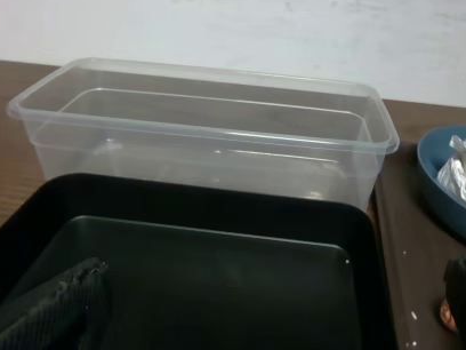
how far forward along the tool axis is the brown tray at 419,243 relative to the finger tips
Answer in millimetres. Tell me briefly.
About 193 millimeters.
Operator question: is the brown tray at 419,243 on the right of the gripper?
yep
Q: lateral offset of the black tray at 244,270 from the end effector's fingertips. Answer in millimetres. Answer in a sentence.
That's 25 millimeters to the left.
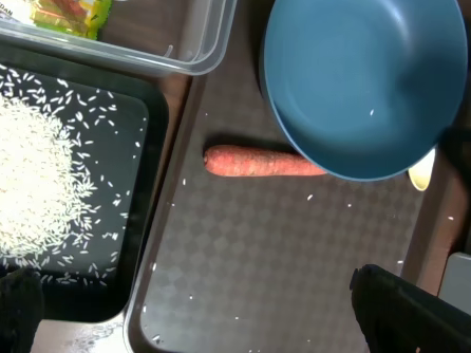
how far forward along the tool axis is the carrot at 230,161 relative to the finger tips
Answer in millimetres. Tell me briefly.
About 188 millimeters.
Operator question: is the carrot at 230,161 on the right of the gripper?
yep
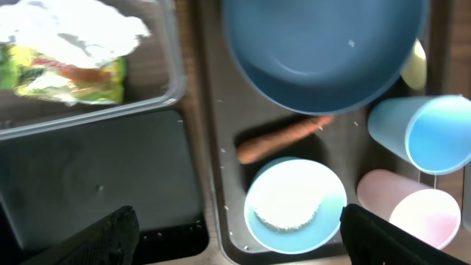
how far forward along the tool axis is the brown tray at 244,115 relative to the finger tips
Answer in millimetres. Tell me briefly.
About 206 millimeters.
